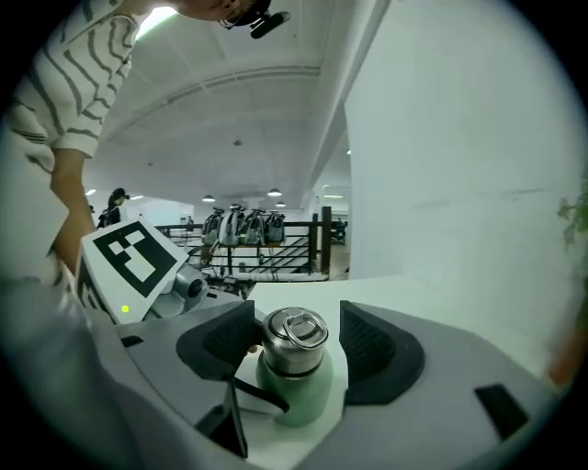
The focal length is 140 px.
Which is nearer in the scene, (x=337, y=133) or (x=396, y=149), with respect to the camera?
(x=396, y=149)

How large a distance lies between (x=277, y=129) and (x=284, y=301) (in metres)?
4.16

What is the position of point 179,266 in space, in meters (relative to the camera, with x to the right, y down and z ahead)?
(-0.101, 0.028, 0.100)

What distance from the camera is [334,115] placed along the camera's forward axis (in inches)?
46.94

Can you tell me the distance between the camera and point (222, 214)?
1.75m

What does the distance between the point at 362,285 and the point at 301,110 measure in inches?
144.64

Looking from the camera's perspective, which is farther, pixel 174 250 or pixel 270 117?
pixel 270 117

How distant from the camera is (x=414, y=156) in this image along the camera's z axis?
40.6 centimetres

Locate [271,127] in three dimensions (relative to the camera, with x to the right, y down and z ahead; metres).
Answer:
(-0.612, -2.825, 3.078)

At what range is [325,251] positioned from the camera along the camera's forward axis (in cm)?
236.4

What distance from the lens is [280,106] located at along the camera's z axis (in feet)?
7.93

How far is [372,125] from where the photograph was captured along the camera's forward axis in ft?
2.14

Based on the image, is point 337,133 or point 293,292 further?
point 337,133

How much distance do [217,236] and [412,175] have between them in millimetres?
1846

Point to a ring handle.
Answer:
(301, 322)

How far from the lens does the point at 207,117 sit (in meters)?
2.38

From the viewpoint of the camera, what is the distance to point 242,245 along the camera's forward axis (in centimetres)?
158.8

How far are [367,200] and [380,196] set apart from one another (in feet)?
0.46
